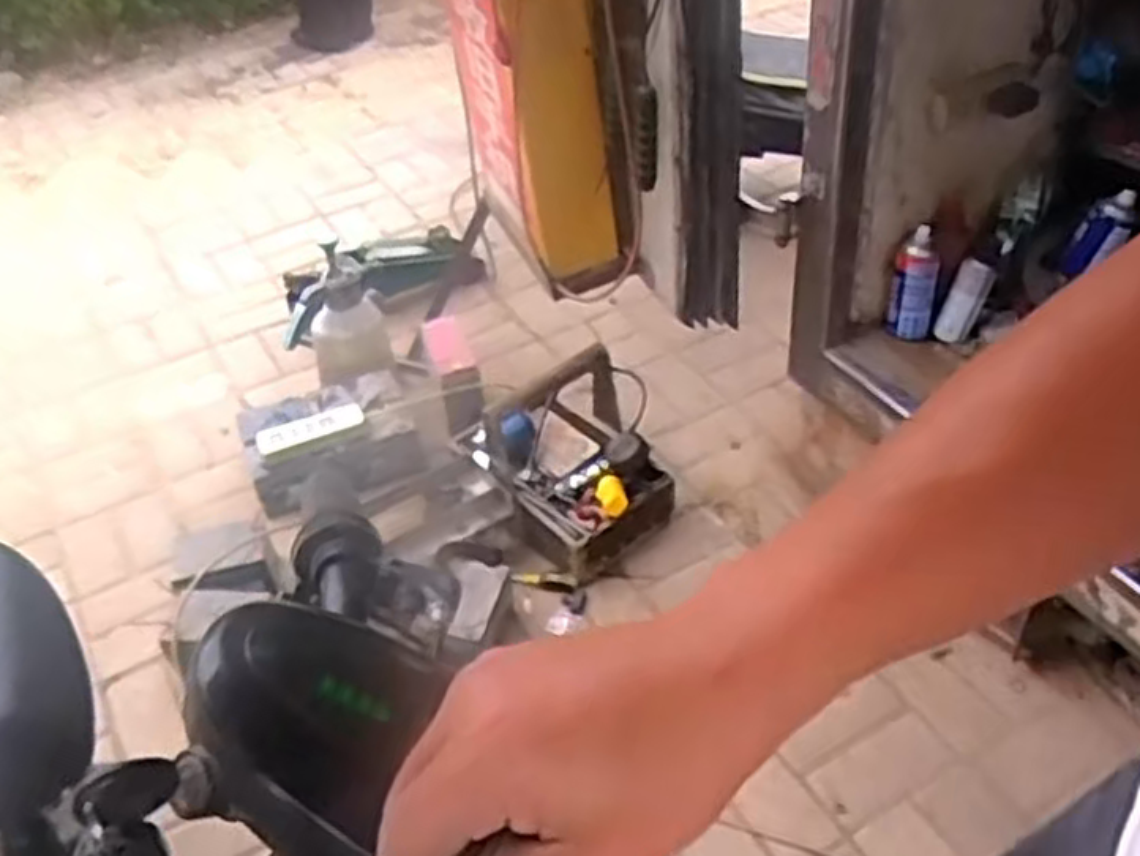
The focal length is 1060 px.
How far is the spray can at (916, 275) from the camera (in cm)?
152.9
